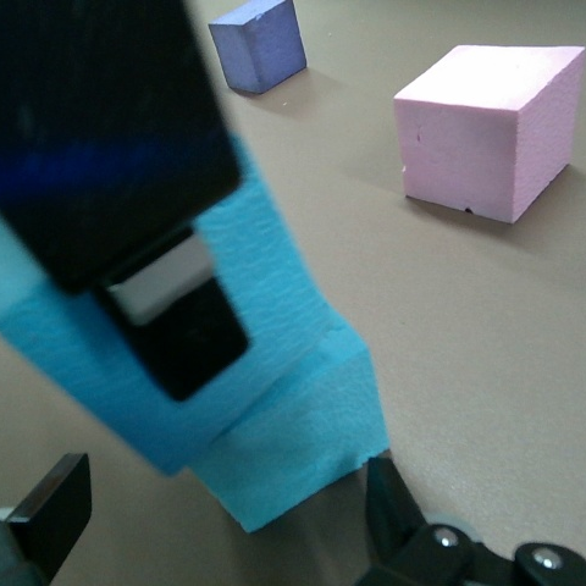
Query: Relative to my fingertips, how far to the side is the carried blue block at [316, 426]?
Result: 2.7 cm to the right
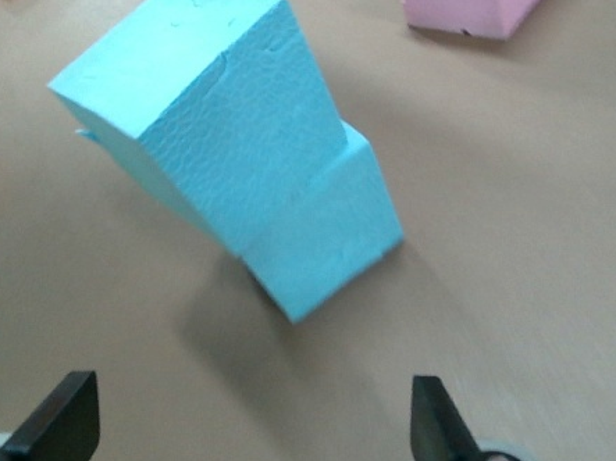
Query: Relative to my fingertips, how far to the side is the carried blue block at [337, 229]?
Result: 2.7 cm to the right
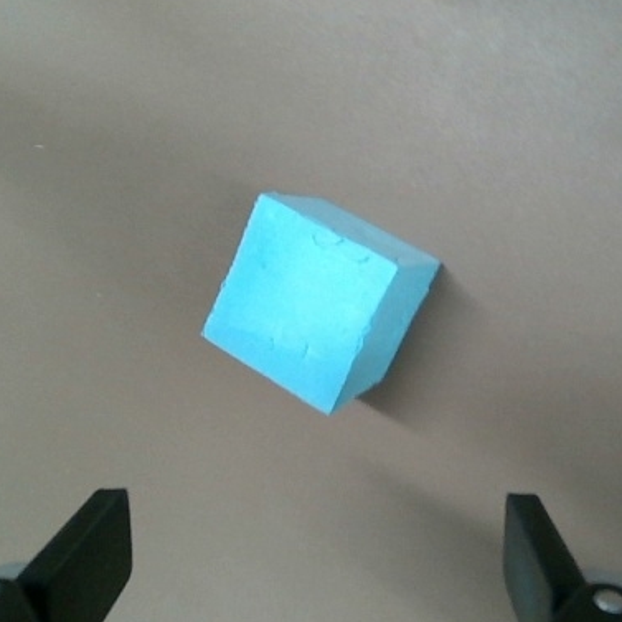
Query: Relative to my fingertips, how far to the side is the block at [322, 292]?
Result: 0.4 cm to the left
